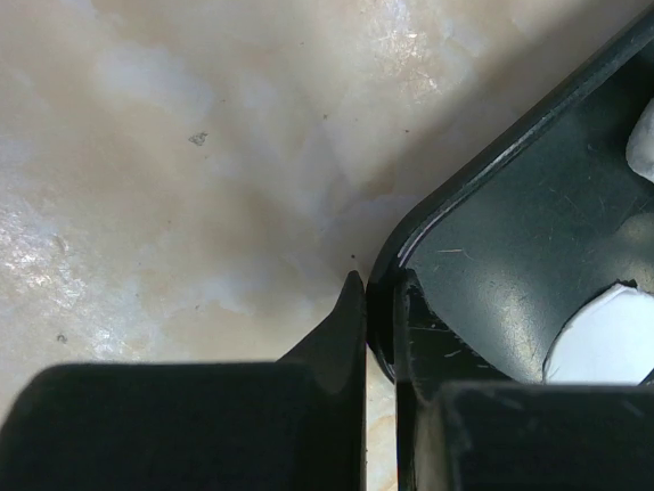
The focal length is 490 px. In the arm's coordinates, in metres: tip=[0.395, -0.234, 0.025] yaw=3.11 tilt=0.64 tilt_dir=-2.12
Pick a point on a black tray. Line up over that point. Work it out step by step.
Black tray: pixel (544, 226)
Where the gripper would land: (386, 281)
Error right in the picture ≈ 0.062 m
Error up in the picture ≈ 0.009 m
Picture right, in the arm's axes = (cos(yaw), sin(yaw)) = (cos(3.11), sin(3.11)) = (-1.000, 0.032)
Picture up, in the arm's axes = (-sin(yaw), cos(yaw)) = (-0.032, -1.000)
Move = error right × picture right + error up × picture up = 0.062 × (-1.000, 0.032) + 0.009 × (-0.032, -1.000) = (-0.062, -0.007) m
Goal = tip + move = (0.395, -0.234) + (-0.062, -0.007) = (0.333, -0.241) m
Length of the move = √((-0.062)² + (-0.007)²) = 0.062 m
Already lined up (within 0.02 m)? 0.062 ≥ 0.02, so no
